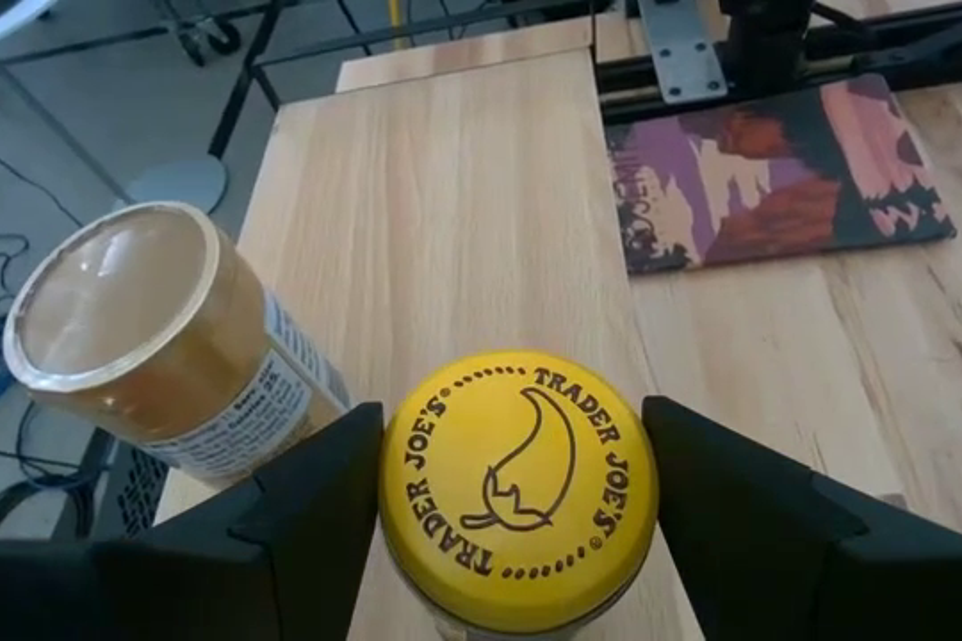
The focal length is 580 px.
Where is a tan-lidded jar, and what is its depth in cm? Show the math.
Pixel: (161, 348)
Edges: (83, 419), (259, 284)
Size in the image = sqrt((259 - 83)^2 + (419 - 284)^2) = 222 px
Real size: about 5.3 cm
Depth = focal length * real size / size in the image = 580 * 5.3 / 222 = 13.8 cm
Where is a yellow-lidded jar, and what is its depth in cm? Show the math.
Pixel: (517, 490)
Edges: (380, 492), (658, 492)
Size in the image = 658 - 380 = 278 px
Real size: about 4.5 cm
Depth = focal length * real size / size in the image = 580 * 4.5 / 278 = 9.4 cm
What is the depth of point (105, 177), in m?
1.640
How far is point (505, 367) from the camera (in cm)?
10.7
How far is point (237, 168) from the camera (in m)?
1.848
